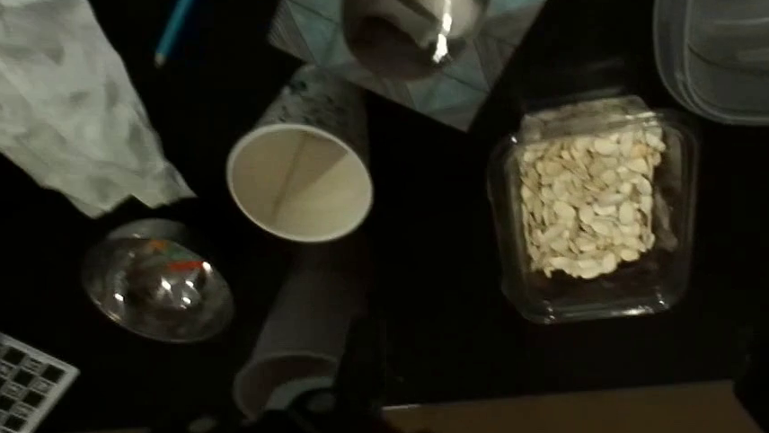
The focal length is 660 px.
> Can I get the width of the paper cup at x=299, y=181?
8.4 centimetres
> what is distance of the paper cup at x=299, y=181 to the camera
46.9 centimetres
